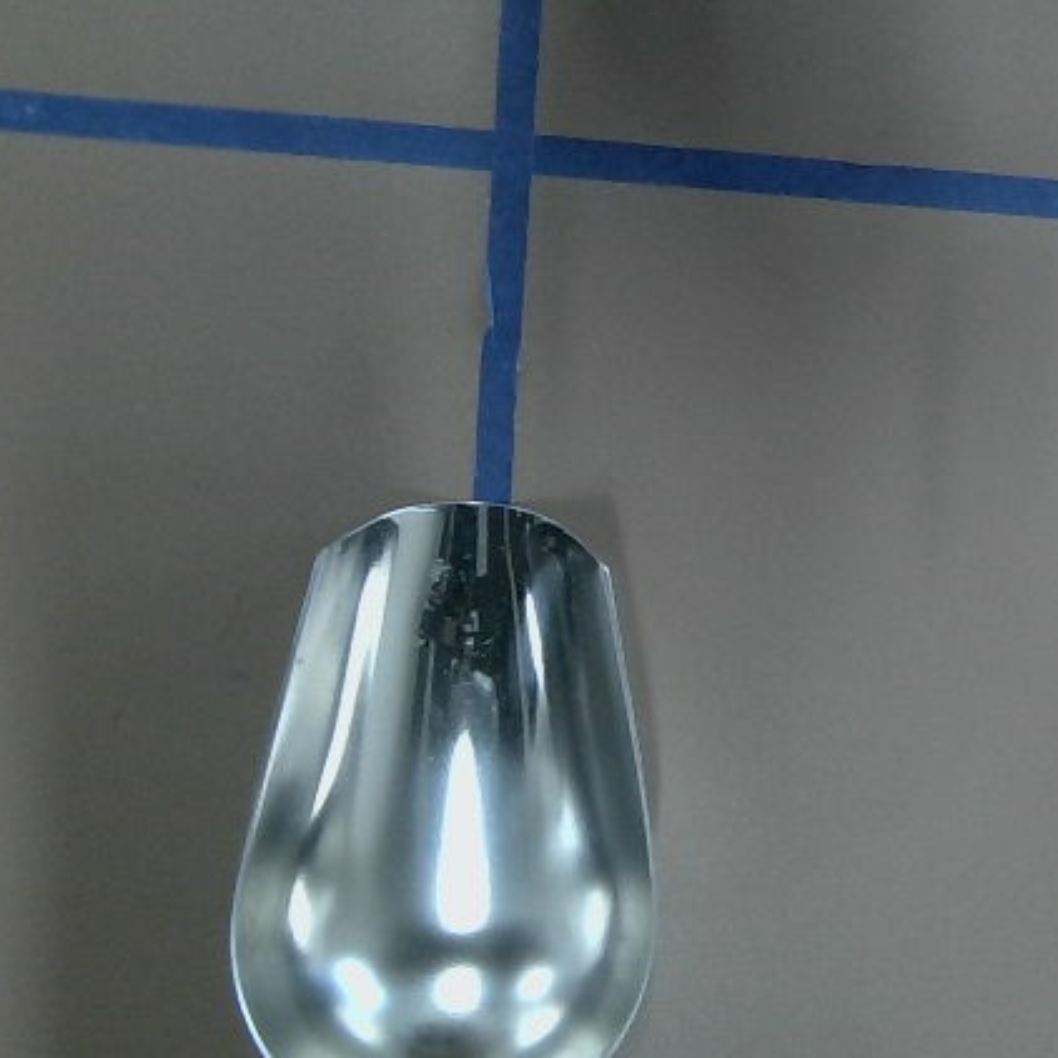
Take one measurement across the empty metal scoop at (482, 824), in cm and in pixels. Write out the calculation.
Physical size ≈ 9.6 cm
Endpoints: (251, 824), (648, 824)
Size in pixels = 648 - 251 = 397 px
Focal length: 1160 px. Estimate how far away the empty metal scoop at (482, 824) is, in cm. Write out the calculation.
Depth = focal length × physical size / size in pixels = 1160 × 9.6 / 397 = 28.1 cm
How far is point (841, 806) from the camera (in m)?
0.32
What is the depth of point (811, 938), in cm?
31.8
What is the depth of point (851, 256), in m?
0.30
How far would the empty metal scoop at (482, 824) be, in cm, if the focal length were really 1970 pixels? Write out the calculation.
Depth = focal length × physical size / size in pixels = 1970 × 9.6 / 397 = 47.6 cm
